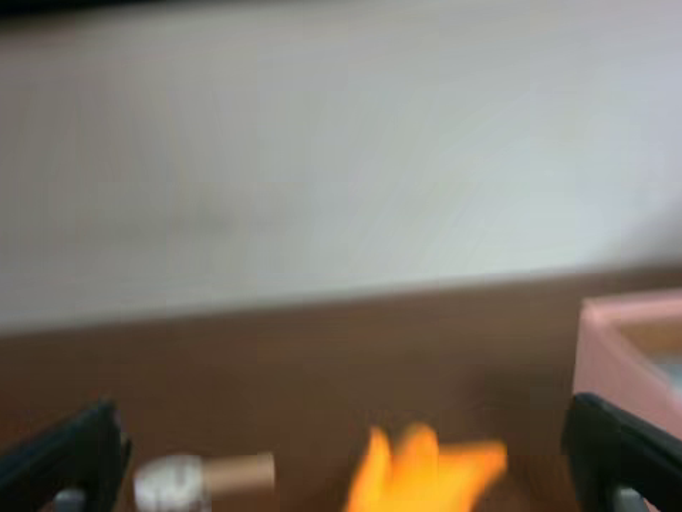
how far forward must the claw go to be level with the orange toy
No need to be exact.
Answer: about 113 mm
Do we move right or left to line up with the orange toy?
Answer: right
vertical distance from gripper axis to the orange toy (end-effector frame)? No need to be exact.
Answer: down 161 mm
